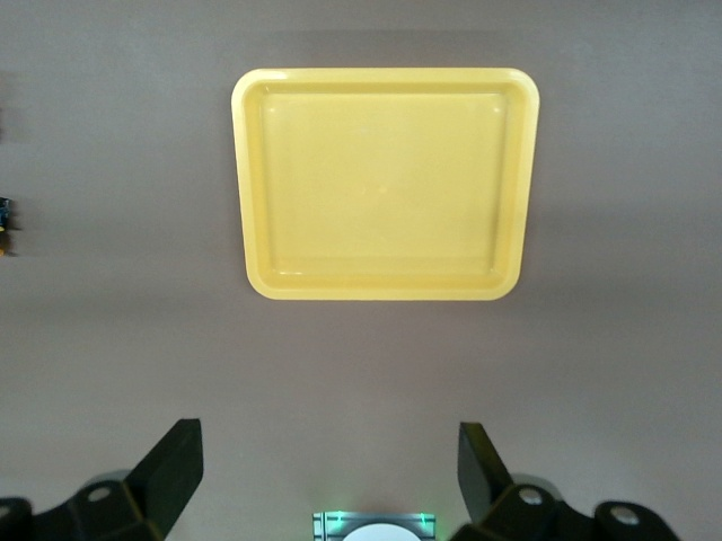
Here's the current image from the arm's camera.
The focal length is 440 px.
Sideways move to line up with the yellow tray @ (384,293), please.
4.0 cm to the right

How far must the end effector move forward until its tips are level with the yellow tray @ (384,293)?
approximately 38.3 cm

